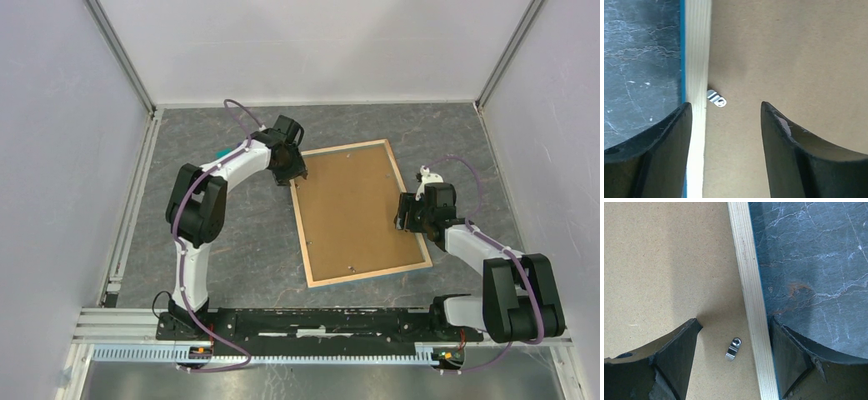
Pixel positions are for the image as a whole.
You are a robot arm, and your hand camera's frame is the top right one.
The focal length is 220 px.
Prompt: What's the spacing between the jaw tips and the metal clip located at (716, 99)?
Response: 2.3 cm

